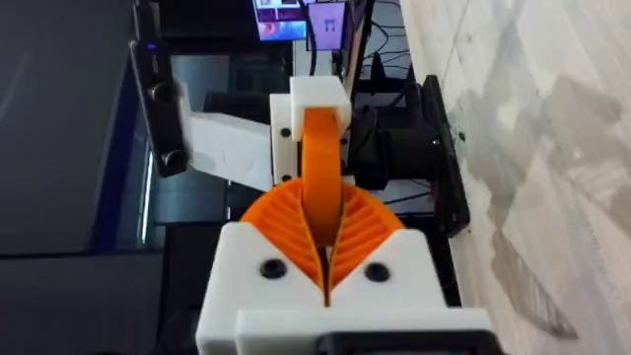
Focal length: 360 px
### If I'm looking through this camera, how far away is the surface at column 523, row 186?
292 millimeters

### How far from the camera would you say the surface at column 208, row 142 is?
319 millimeters

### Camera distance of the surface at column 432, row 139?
426 millimeters

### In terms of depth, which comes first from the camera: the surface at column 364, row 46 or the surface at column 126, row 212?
The surface at column 364, row 46

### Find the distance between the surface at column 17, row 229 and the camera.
1797 millimeters

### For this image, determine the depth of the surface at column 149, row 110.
303 millimeters

